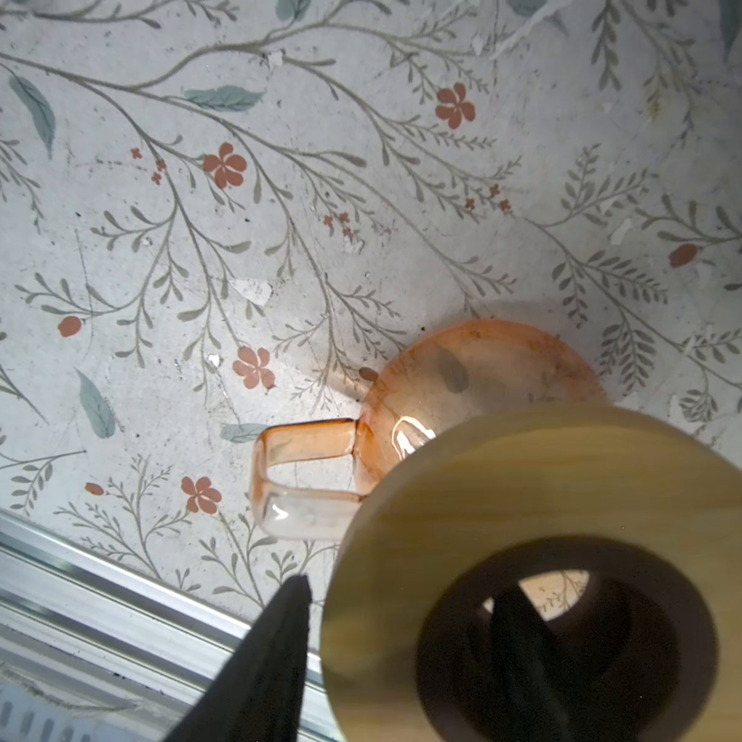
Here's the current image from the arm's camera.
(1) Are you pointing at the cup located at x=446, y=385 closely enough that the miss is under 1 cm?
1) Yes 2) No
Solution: 2
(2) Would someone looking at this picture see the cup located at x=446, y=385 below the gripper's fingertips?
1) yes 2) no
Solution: 2
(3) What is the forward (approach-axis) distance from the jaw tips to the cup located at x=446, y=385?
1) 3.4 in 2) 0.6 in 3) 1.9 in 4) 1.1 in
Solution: 1
